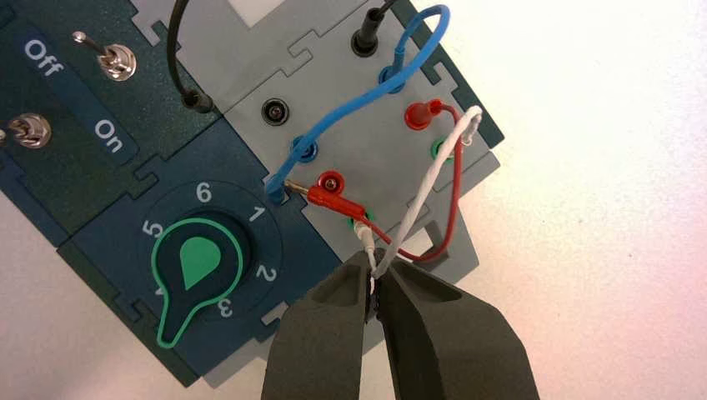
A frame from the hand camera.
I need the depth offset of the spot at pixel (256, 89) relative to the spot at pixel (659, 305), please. -12.3 cm
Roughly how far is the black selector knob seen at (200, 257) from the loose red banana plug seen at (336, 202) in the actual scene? 6.9 cm
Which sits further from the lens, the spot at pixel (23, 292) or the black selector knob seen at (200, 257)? The spot at pixel (23, 292)
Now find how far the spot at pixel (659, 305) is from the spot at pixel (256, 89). 36.6 cm
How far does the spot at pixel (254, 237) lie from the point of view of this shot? 18.6 cm
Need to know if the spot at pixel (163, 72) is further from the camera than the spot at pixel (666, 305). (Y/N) N
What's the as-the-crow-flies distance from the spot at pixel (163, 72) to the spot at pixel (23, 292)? 22.5 cm
